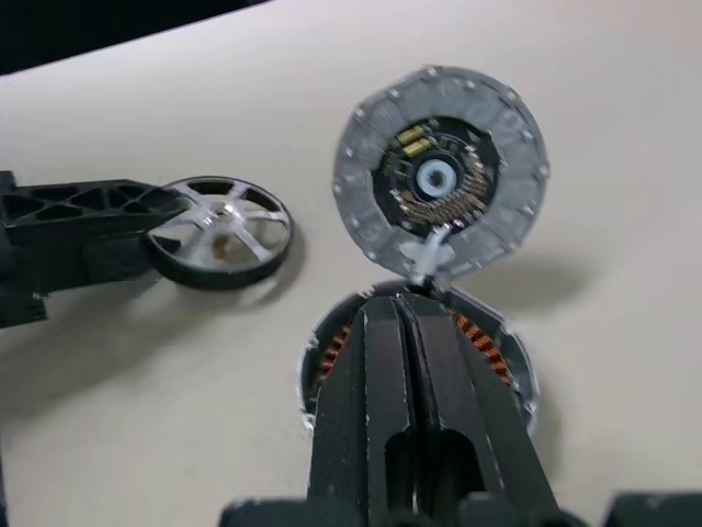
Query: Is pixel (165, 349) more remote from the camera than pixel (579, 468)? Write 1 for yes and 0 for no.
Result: 1
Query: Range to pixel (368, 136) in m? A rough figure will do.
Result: Its depth is about 0.18 m.
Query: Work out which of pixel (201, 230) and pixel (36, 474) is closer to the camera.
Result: Closer: pixel (36, 474)
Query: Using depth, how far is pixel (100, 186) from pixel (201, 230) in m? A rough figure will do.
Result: 0.05 m
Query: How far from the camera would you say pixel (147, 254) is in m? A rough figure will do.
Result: About 0.23 m.
